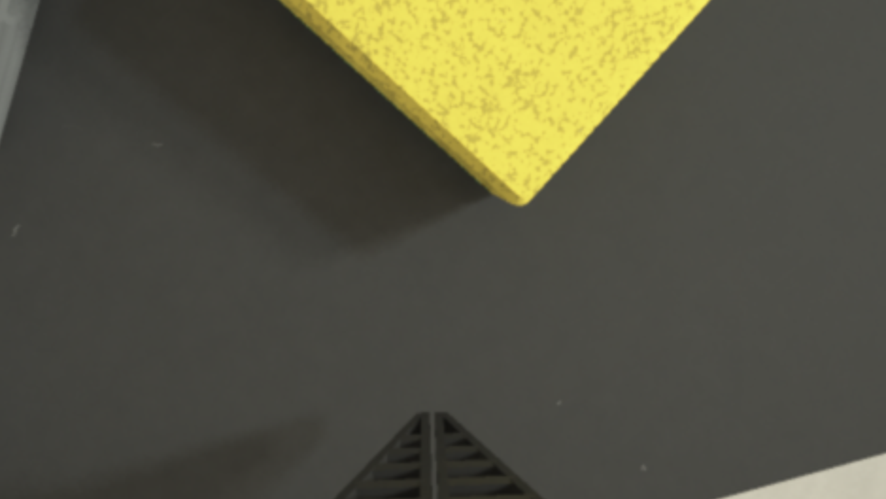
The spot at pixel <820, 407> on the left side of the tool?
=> No.
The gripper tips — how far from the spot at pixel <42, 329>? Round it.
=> About 0.11 m.
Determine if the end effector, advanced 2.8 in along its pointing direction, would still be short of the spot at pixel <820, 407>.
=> No.
